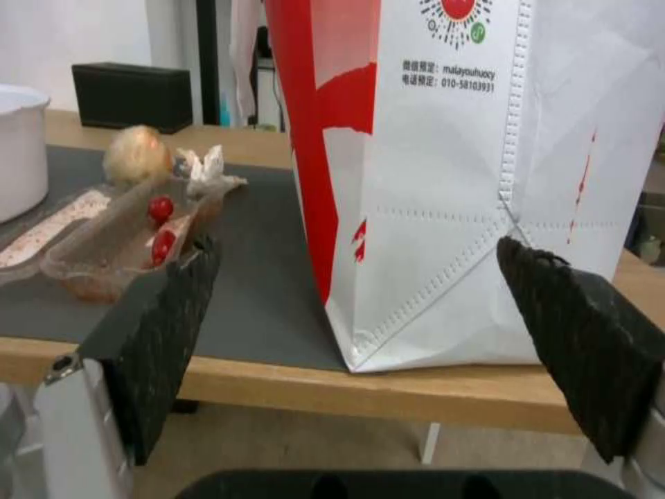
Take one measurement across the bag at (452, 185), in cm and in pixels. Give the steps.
Real span ≈ 26.3 cm
Edges: (298, 185), (641, 185)
Span in the image = 641 - 298 = 343 px
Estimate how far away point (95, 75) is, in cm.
71.4
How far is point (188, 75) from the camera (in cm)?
81.2
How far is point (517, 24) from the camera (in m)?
0.20
